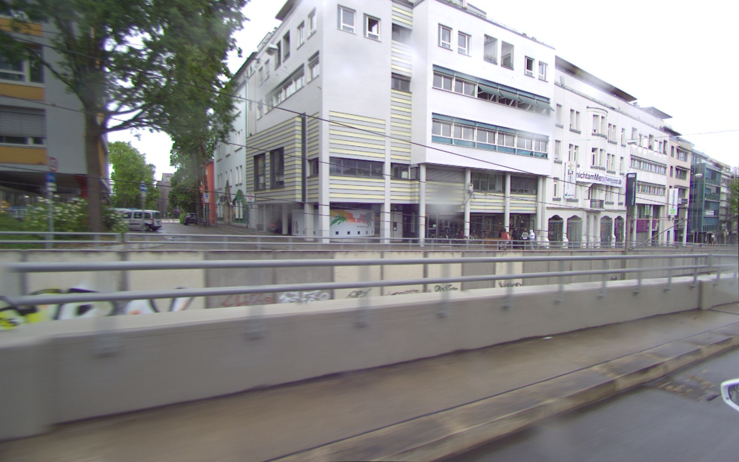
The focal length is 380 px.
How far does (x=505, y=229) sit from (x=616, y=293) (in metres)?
29.1

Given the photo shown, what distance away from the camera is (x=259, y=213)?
38025 mm

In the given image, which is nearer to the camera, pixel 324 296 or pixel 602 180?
pixel 324 296

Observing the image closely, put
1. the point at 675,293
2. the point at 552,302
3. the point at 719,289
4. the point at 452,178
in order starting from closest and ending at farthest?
the point at 552,302, the point at 675,293, the point at 719,289, the point at 452,178

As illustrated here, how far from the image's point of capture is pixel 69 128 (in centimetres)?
2145

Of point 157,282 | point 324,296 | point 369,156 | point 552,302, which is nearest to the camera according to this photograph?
point 552,302

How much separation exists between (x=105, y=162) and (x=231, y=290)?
34429 mm

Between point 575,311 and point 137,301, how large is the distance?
1017 centimetres

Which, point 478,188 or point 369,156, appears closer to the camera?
point 369,156

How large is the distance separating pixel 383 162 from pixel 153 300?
19917 millimetres

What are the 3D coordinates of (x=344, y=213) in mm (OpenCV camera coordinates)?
(-2117, -1474, 28811)

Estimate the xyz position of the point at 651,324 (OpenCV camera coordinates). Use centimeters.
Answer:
(425, 133, 577)

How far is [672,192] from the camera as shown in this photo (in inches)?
2306

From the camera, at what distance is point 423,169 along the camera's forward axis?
28983 millimetres

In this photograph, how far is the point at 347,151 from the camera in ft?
85.8

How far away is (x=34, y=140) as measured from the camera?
84.3 feet

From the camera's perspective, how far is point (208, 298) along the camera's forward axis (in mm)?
10768

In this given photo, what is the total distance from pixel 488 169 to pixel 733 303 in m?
26.3

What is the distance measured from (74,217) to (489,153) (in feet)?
90.8

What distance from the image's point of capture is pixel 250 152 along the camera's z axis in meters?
33.2

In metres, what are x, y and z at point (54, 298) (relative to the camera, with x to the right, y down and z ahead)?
(-7.60, 1.50, 9.07)

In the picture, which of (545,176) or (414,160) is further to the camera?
(545,176)

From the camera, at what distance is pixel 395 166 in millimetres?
30042
